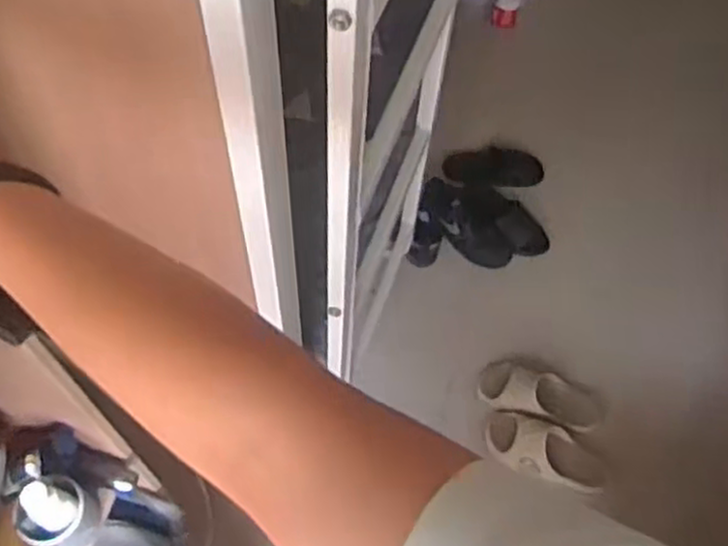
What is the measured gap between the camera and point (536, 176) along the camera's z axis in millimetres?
2057

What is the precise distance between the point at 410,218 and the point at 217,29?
2.853ft

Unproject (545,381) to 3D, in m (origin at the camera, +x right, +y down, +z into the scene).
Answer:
(0.423, 0.253, 1.732)

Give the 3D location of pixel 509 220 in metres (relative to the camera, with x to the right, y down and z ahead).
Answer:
(0.400, -0.146, 2.028)

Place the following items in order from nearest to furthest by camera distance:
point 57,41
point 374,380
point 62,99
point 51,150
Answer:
point 57,41
point 62,99
point 51,150
point 374,380

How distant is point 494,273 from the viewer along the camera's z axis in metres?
2.046

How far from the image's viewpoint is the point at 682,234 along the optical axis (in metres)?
2.219

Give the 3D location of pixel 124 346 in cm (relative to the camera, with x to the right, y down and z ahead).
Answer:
(-10.8, 3.3, 33.4)

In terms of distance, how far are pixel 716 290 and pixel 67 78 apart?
6.457 ft

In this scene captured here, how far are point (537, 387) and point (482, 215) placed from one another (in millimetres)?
514

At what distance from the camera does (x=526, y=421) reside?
169.2 centimetres

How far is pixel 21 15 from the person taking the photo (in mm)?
583

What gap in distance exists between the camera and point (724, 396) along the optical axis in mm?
2089

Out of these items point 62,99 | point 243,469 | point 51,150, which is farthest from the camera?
point 51,150

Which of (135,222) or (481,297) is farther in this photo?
(481,297)

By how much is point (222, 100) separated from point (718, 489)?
1.997 m

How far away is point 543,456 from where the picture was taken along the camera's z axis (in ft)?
5.430

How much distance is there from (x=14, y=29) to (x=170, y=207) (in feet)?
0.762

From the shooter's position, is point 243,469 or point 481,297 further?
point 481,297

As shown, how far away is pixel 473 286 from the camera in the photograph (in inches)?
80.57

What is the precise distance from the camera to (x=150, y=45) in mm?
558

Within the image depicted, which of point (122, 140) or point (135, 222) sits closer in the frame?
point (122, 140)

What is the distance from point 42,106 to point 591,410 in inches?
54.93
